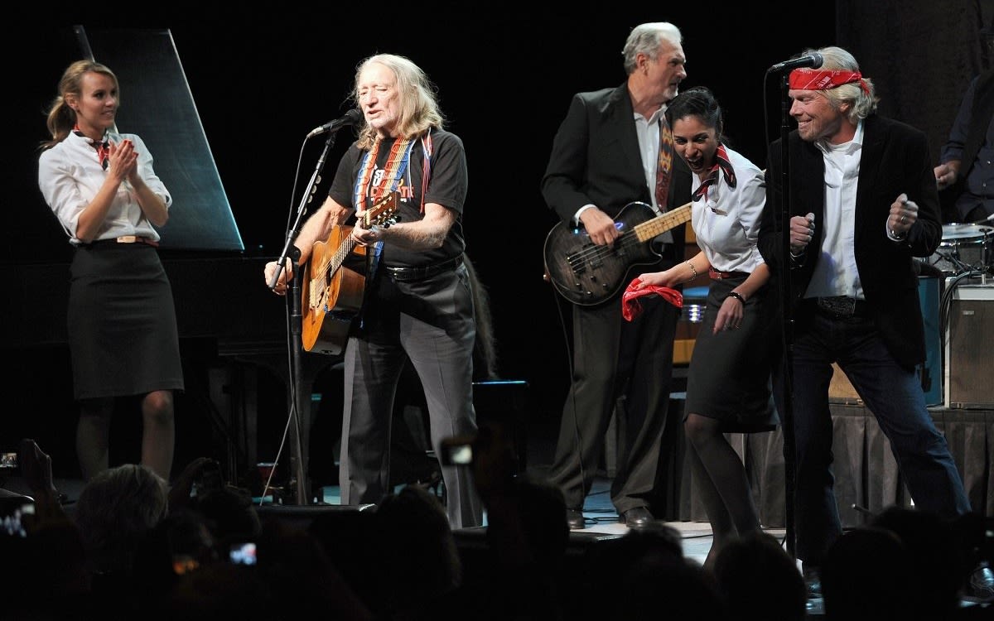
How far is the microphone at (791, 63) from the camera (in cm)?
839.1
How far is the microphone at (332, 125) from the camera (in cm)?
1065.6
